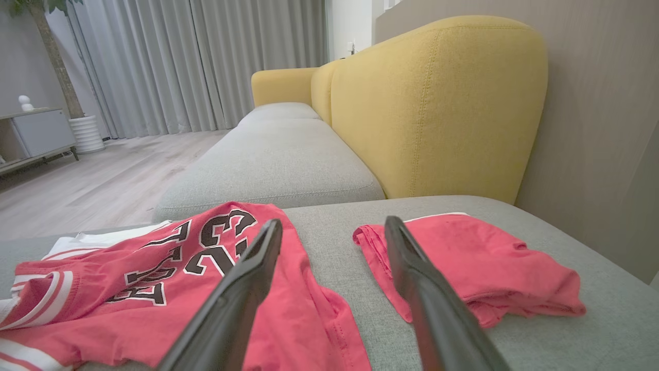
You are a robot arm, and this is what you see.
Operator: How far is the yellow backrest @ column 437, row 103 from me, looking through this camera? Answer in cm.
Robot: Close to 49.4 cm.
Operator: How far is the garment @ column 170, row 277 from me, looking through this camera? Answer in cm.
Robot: Close to 25.7 cm.
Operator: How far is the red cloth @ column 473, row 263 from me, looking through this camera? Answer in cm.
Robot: Close to 22.0 cm.
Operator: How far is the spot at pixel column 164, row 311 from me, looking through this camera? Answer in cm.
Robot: Close to 22.0 cm.
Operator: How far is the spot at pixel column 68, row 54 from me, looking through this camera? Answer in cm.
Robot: Close to 266.4 cm.
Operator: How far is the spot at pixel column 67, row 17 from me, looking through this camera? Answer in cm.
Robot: Close to 266.4 cm.
